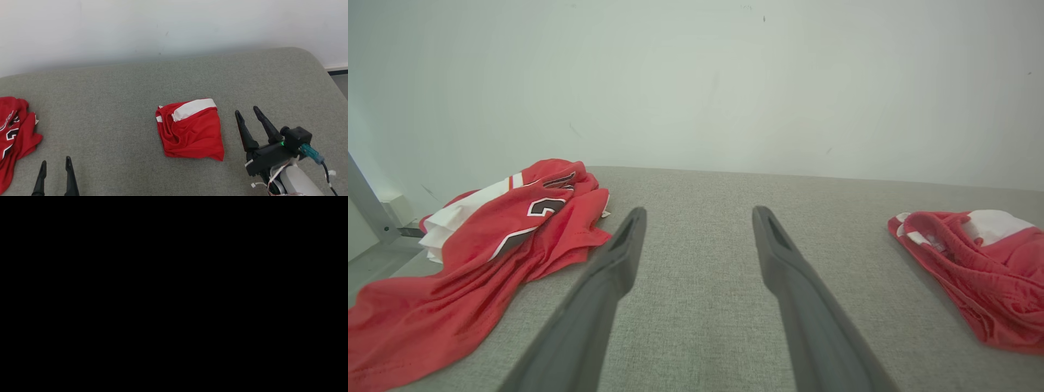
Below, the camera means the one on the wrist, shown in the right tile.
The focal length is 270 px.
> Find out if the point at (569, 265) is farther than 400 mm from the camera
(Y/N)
N
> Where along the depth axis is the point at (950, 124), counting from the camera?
561 mm
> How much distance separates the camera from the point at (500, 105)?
590 mm
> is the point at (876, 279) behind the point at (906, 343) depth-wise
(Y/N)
Y
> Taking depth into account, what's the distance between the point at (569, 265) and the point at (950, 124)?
791 mm
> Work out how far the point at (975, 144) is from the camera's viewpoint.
576 mm
